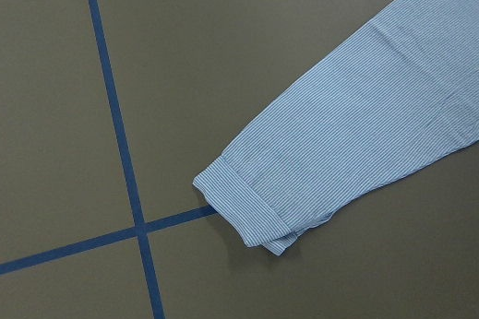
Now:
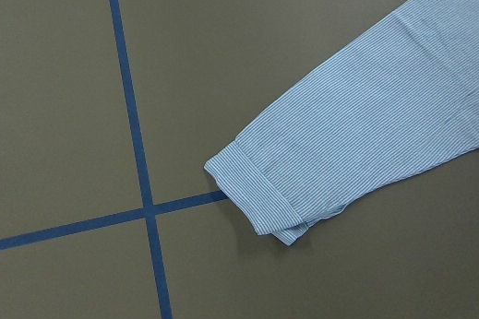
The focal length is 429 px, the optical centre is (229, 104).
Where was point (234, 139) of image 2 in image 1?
[221, 154]
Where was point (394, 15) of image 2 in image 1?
[371, 23]
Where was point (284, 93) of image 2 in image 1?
[268, 106]
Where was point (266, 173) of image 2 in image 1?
[253, 186]
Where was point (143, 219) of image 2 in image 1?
[135, 238]
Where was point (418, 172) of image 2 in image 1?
[402, 176]
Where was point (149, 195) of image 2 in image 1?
[140, 214]
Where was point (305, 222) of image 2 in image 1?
[294, 232]
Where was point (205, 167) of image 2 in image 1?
[193, 183]
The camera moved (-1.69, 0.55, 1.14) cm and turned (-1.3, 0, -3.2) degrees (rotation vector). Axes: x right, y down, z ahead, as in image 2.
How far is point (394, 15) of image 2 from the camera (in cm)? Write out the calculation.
Same point in image 1: (371, 23)
Lens distortion: small
Without the rotation = (371, 23) rotated by (1.3, 0, 3.2) degrees = (376, 21)
Shift in x = 376 - 394 = -18 px
Pixels from centre = 376 - 229 = 147 px
Depth = (focal length * move right - pixels from centre * move ahead) / shift = (429 * (-1.69) - 147 * 1.14) / (-18) = (-725.01 - 167.58) / (-18) = -892.59 / (-18) = 49.6 cm
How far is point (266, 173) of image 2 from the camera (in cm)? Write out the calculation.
Same point in image 1: (253, 186)
Lens distortion: small
Without the rotation = (253, 186) rotated by (1.3, 0, 3.2) degrees = (249, 177)
Shift in x = 249 - 266 = -17 px
Pixels from centre = 249 - 229 = 20 px
Depth = (focal length * move right - pixels from centre * move ahead) / shift = (429 * (-1.69) - 20 * 1.14) / (-17) = (-725.01 - 22.8) / (-17) = -747.81 / (-17) = 44.0 cm
